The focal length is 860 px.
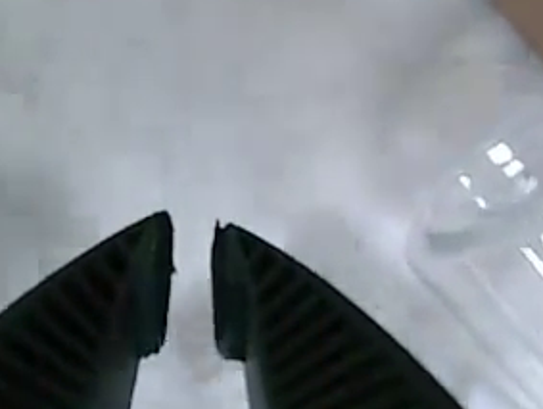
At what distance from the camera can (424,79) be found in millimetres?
162

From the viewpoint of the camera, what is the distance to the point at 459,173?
164 mm

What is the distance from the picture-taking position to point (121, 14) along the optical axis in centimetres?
15.4

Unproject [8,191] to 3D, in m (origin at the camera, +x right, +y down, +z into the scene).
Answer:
(-0.047, -0.002, 0.153)

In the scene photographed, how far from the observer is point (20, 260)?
0.507 ft

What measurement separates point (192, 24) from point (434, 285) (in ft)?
0.22

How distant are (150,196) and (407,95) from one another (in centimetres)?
5.2

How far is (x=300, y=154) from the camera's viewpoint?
0.16 metres

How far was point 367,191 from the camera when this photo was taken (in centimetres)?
16.1

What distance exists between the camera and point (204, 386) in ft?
0.52

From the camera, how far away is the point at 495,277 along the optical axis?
0.17 meters

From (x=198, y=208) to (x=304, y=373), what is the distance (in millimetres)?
59

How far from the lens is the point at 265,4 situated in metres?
0.16

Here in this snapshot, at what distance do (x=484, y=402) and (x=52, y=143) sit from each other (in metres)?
0.09

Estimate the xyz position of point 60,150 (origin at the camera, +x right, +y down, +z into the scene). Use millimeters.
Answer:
(-38, -10, 153)

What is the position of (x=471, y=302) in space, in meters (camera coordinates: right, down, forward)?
(0.037, 0.018, 0.165)

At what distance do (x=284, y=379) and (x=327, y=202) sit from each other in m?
0.06
